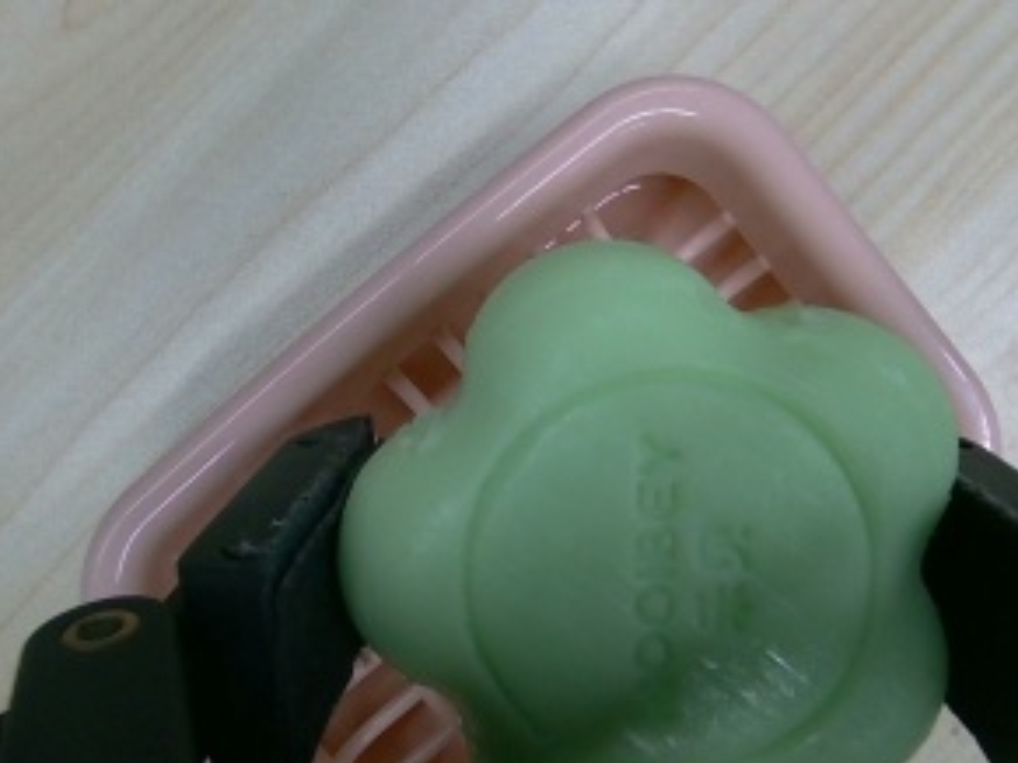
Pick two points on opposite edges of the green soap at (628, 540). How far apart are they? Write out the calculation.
True size ~ 5.6 cm
Endpoints: (344, 540), (925, 540)
Size in pixels = 925 - 344 = 581 px
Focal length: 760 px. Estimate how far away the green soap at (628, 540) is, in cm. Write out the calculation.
Depth = focal length * true size / size in pixels = 760 * 5.6 / 581 = 7.3 cm
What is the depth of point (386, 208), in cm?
13.6
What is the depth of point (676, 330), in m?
0.07
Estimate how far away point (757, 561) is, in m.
0.07
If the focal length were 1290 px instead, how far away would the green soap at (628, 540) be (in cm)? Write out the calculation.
Depth = focal length * true size / size in pixels = 1290 * 5.6 / 581 = 12.4 cm
